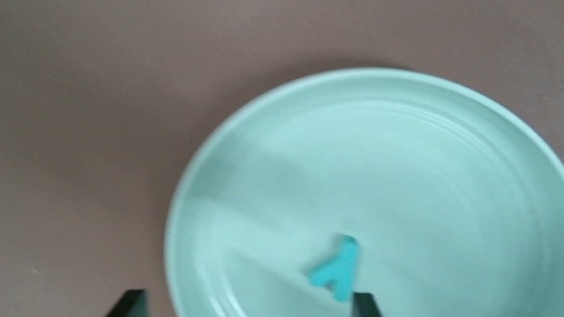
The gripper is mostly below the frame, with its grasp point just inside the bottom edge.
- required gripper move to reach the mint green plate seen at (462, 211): right: 10.1 centimeters, up: 2.5 centimeters and forward: 5.1 centimeters
